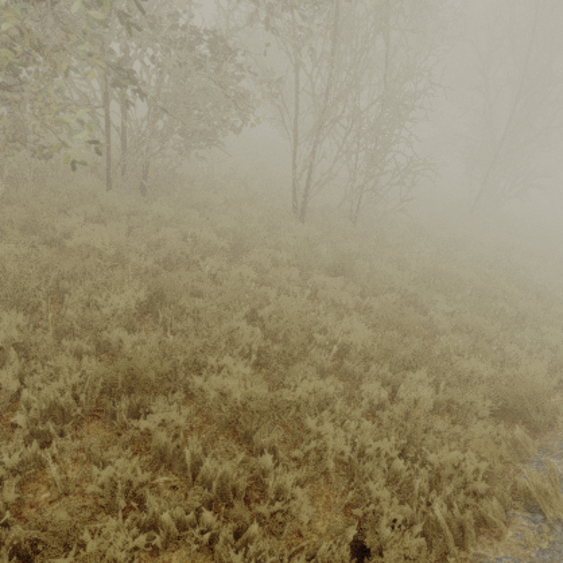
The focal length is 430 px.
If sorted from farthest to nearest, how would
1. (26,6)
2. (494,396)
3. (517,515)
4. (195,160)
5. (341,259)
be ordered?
(195,160) > (341,259) > (26,6) > (494,396) > (517,515)

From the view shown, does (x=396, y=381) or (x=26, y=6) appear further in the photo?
(x=26, y=6)

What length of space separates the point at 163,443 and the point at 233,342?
1727 millimetres

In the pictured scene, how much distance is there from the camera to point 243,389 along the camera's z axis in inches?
163

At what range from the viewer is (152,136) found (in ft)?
30.6

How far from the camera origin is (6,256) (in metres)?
5.85

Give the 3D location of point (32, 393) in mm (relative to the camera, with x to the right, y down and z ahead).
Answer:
(-2202, 1045, 4091)

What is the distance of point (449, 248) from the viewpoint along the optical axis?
13.1 m

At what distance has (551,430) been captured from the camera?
510 centimetres

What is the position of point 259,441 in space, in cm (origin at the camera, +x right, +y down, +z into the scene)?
(-20, 155, 404)

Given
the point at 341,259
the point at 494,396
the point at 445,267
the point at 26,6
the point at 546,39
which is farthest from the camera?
the point at 546,39

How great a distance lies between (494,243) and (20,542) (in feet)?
54.5

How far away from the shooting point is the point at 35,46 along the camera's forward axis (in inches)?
247

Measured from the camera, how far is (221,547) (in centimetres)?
291

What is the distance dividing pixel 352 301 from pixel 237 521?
5027 mm

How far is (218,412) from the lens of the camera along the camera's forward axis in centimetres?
433

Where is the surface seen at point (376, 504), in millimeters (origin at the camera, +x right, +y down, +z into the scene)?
(857, 2019, 3582)

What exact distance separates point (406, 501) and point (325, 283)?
5.01m

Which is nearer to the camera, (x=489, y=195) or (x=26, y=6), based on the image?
(x=26, y=6)

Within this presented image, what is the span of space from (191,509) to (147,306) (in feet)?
12.4

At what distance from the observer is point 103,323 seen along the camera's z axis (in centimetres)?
518

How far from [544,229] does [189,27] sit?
22.3 m

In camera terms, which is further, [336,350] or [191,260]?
[191,260]
